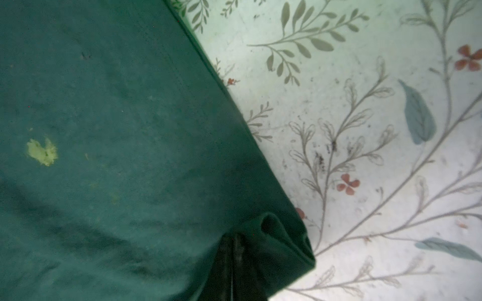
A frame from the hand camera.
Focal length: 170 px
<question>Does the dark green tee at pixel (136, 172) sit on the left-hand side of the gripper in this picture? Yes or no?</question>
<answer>yes</answer>
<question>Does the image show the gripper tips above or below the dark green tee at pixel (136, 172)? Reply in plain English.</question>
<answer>In the image, the gripper tips are below the dark green tee at pixel (136, 172).</answer>
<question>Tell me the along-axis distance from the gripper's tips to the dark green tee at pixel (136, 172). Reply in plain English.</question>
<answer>For the fingertips to be even with the dark green tee at pixel (136, 172), the arm must advance 33mm.</answer>
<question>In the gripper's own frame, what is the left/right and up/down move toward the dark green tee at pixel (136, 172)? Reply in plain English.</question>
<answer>To line the gripper up with the dark green tee at pixel (136, 172) in its own frame, it should move 63mm left and 22mm up.</answer>
